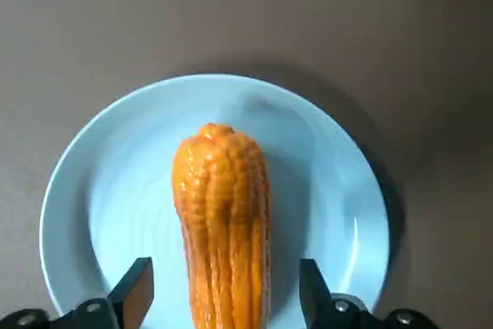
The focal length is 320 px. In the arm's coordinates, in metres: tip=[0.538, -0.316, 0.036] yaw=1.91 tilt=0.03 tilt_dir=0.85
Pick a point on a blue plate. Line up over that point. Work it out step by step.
Blue plate: pixel (108, 212)
Going straight down, the gripper lands at: (228, 266)
Offset right in the image ≈ -0.068 m
Offset up in the image ≈ 0.020 m
Image right, in the arm's axes = (cos(yaw), sin(yaw)) = (cos(1.91), sin(1.91)) = (-0.333, 0.943)
Image up, in the arm's axes = (-sin(yaw), cos(yaw)) = (-0.943, -0.333)
Move = offset right × image right + offset up × image up = -0.068 × (-0.333, 0.943) + 0.020 × (-0.943, -0.333) = (0.004, -0.071) m
Target = tip + move = (0.538, -0.316) + (0.004, -0.071) = (0.542, -0.387) m
Distance to move = √(0.004² + (-0.071)²) = 0.071 m
Lined up before moving (within 0.02 m)? 0.071 ≥ 0.02, so no
